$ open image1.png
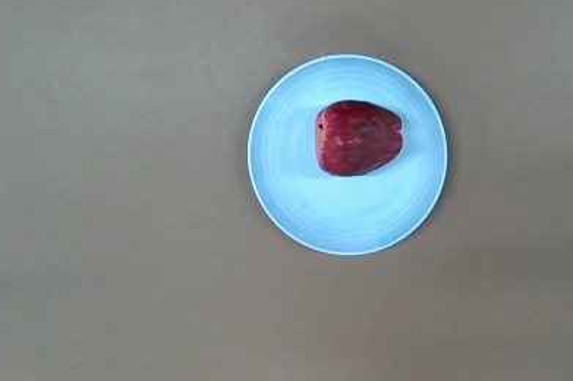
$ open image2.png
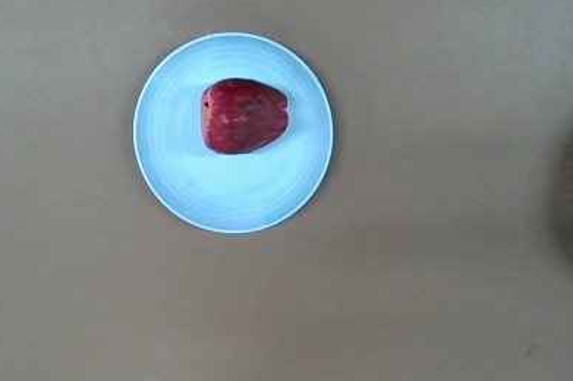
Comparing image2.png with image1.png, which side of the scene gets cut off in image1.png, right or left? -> Right
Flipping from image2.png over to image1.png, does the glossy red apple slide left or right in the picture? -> Right
